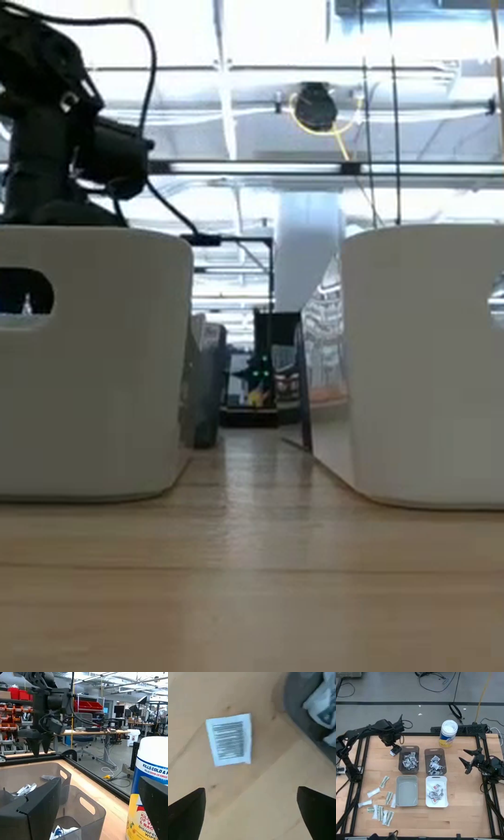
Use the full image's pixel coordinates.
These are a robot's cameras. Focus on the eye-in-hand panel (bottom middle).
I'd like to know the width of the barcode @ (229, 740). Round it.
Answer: Roughly 0.03 metres.
